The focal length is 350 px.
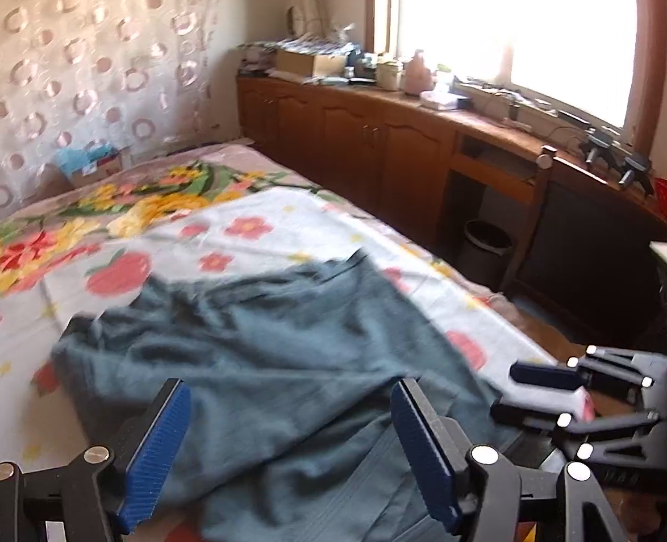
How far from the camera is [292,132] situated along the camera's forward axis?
1.833 m

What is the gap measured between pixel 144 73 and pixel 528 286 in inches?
80.68

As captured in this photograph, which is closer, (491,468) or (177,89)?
(491,468)

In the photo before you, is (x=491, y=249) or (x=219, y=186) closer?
(x=219, y=186)

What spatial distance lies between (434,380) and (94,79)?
6.785ft

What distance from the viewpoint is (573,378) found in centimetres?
19.5

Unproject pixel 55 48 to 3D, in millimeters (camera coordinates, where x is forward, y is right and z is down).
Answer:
(1107, -1351, -1208)

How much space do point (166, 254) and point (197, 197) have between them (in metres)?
0.778

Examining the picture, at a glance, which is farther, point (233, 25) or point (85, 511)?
point (233, 25)

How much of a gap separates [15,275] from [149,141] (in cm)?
132.3

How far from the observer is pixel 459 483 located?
2.59 inches

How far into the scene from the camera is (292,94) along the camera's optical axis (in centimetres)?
170.9

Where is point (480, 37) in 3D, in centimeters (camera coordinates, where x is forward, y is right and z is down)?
(134.7, 75.4, -114.8)

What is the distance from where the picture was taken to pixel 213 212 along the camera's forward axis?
43.6cm

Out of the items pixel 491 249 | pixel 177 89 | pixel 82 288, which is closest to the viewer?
pixel 82 288

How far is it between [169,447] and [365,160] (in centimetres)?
161.2

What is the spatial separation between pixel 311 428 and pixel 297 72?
186.8 cm

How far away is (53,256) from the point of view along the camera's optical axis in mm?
777

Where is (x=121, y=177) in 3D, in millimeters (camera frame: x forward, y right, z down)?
(1171, -812, -387)

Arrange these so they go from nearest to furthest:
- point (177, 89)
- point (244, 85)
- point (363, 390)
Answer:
point (363, 390) → point (177, 89) → point (244, 85)

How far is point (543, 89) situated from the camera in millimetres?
1257

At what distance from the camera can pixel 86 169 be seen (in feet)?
4.659

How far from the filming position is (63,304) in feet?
0.923
